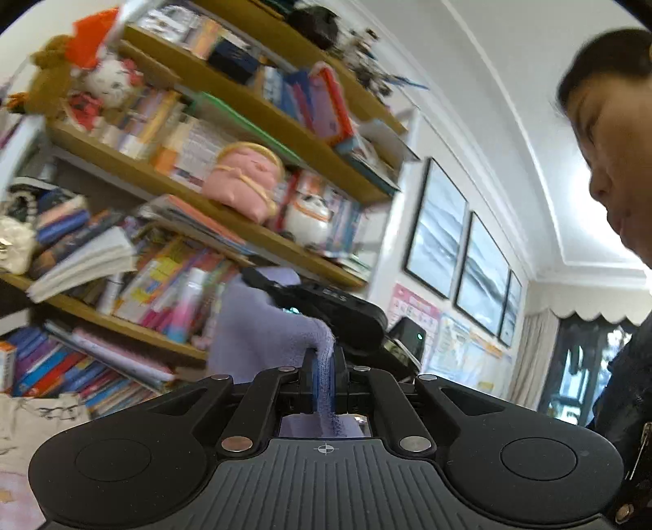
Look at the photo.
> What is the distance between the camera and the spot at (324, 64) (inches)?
around 27.0 inches
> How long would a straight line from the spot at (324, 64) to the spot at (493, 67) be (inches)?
around 46.5 inches
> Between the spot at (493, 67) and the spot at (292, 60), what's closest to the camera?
the spot at (292, 60)
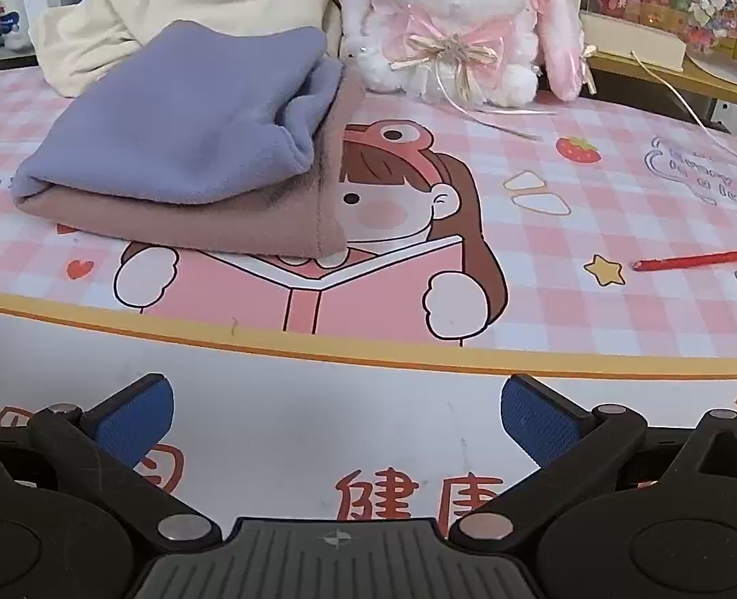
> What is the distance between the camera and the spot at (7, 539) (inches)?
around 1.8 inches
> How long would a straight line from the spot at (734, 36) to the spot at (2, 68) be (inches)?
around 35.0 inches
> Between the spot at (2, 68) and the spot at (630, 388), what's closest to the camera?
the spot at (630, 388)
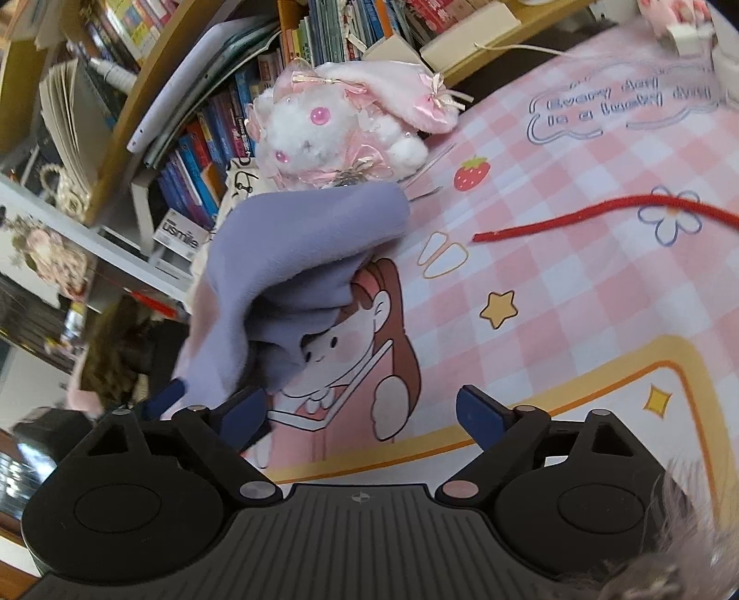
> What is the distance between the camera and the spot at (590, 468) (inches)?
around 2.1 inches
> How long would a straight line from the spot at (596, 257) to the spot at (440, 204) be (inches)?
around 6.0 inches
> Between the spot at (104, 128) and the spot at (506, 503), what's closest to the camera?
the spot at (506, 503)
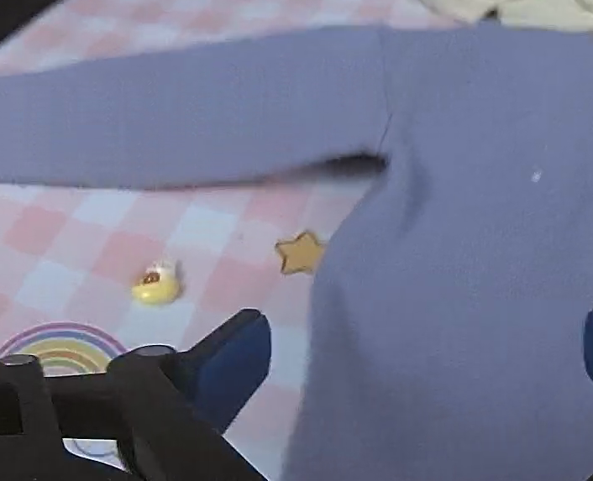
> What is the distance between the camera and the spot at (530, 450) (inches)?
around 7.5 inches
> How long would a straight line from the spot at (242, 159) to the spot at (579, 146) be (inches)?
around 6.9 inches
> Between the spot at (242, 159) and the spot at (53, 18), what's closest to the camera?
the spot at (242, 159)
